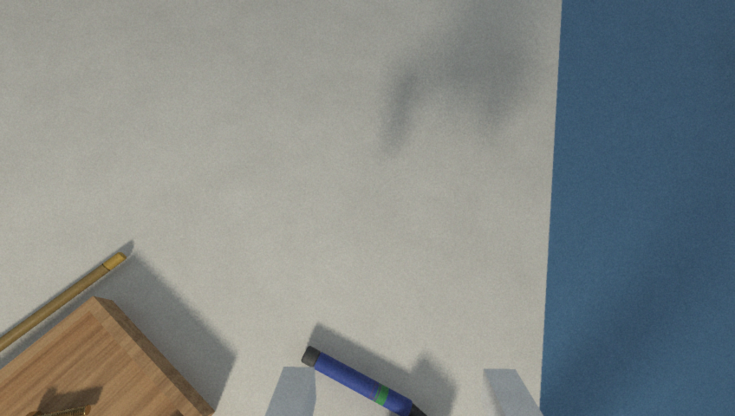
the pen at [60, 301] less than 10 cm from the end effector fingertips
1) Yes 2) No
2
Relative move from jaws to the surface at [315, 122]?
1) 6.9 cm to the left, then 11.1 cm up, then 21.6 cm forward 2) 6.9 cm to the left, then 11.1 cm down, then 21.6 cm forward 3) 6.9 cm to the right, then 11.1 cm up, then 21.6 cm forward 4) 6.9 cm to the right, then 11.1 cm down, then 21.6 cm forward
1
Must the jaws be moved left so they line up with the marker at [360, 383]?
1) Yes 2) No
1
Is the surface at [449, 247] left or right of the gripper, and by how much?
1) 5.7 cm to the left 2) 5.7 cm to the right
2
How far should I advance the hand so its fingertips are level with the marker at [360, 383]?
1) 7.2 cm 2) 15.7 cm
1
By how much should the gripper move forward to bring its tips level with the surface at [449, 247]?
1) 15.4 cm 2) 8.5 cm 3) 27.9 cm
1
